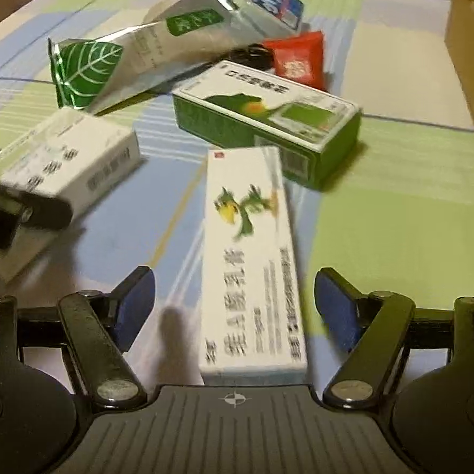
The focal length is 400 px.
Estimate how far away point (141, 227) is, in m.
0.218
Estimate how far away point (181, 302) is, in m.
0.182
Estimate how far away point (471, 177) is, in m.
0.227
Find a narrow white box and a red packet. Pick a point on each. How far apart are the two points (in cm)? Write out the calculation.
Narrow white box: pixel (251, 332), depth ≈ 11.6 cm
Red packet: pixel (298, 56), depth ≈ 28.7 cm
Gap across the image ≈ 14.5 cm
Depth gap = 28.7 − 11.6 = 17.1 cm
Distance = √(gap across the image² + depth gap²) = √(14.5² + 17.1²) = 22.4 cm
